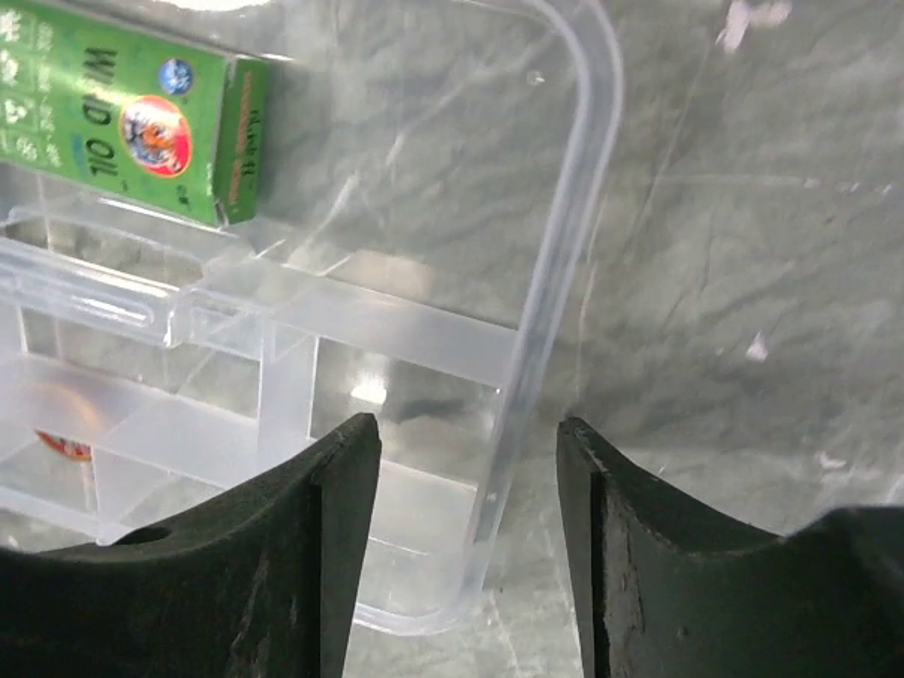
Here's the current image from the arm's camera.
**How far does the green WIND OIL box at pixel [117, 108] sit from the gripper fingertips?**
102 mm

